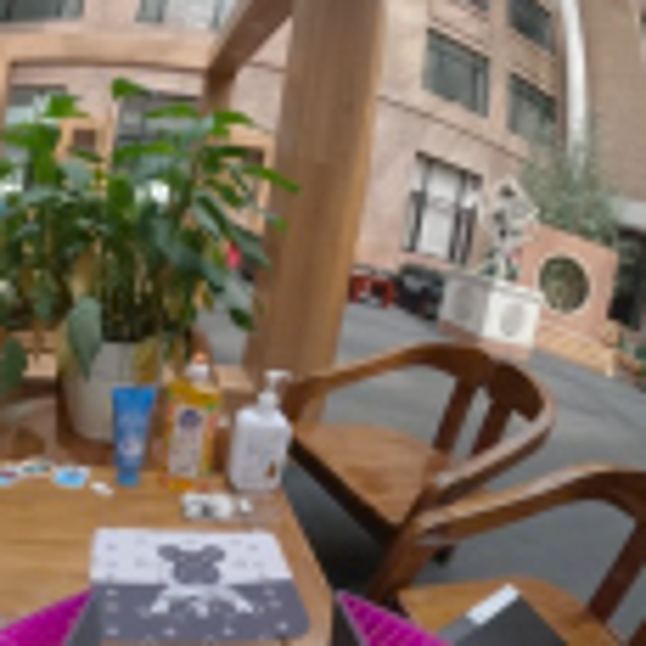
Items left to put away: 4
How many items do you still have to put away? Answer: 4 items
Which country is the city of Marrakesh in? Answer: Marrakesh is in Morocco.
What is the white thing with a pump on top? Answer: A pump bottle
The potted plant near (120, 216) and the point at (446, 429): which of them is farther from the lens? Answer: the point at (446, 429)
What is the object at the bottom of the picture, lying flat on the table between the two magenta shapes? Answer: It is a grey and white mat with a cartoon bear-like figure on it.
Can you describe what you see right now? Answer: I see a wooden table with a patterned mat, a few bottles and a blue tube on it, next to a leafy potted plant, with wooden chairs and a paved courtyard with buildings beyond.
